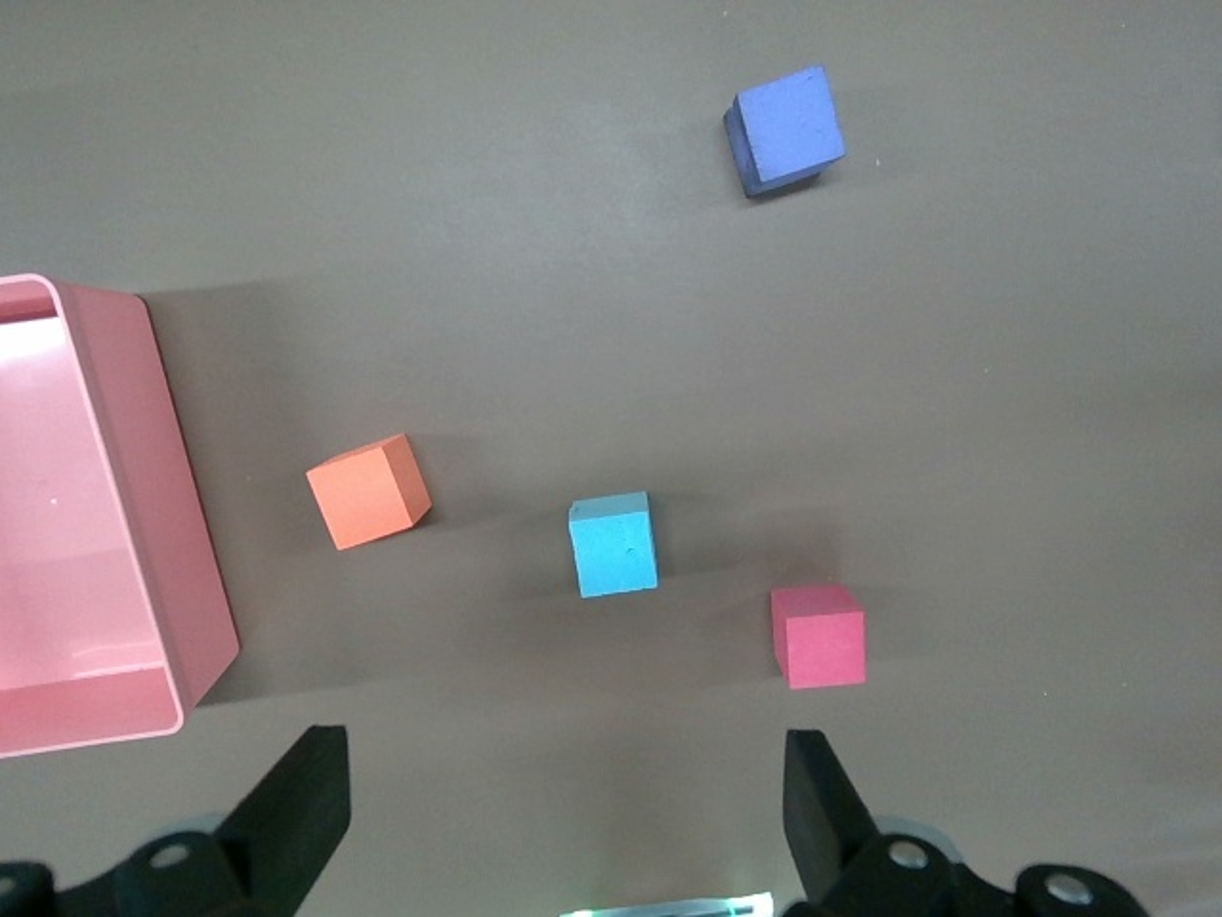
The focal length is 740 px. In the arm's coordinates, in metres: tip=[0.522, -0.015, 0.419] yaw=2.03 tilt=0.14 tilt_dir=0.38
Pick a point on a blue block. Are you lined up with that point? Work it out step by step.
Blue block: at (783, 128)
Spot straight below the gripper: (609, 421)
Offset right in the picture: about 0.117 m
Offset up in the picture: about 0.201 m
Picture right, in the arm's axes = (cos(yaw), sin(yaw)) = (cos(2.03), sin(2.03)) = (-0.443, 0.896)
Picture up, in the arm's axes = (-sin(yaw), cos(yaw)) = (-0.896, -0.443)
Move = offset right * picture right + offset up * picture up = 0.117 * (-0.443, 0.896) + 0.201 * (-0.896, -0.443) = (-0.232, 0.016) m
Goal = tip + move = (0.522, -0.015) + (-0.232, 0.016) = (0.290, 0.001) m
Length of the move = sqrt((-0.232)^2 + 0.016^2) = 0.233 m
Lined up (within 0.02 m)? 0.233 >= 0.02, so no
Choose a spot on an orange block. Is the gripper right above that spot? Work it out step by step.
Orange block: at (371, 495)
Spot straight below the gripper: (609, 421)
Offset right in the picture: about -0.171 m
Offset up in the picture: about -0.041 m
Picture right, in the arm's axes = (cos(yaw), sin(yaw)) = (cos(2.03), sin(2.03)) = (-0.443, 0.896)
Picture up, in the arm's axes = (-sin(yaw), cos(yaw)) = (-0.896, -0.443)
Move = offset right * picture right + offset up * picture up = -0.171 * (-0.443, 0.896) + (-0.041) * (-0.896, -0.443) = (0.112, -0.135) m
Goal = tip + move = (0.522, -0.015) + (0.112, -0.135) = (0.634, -0.150) m
Length of the move = sqrt(0.112^2 + (-0.135)^2) = 0.175 m
Lined up (within 0.02 m)? 0.175 >= 0.02, so no
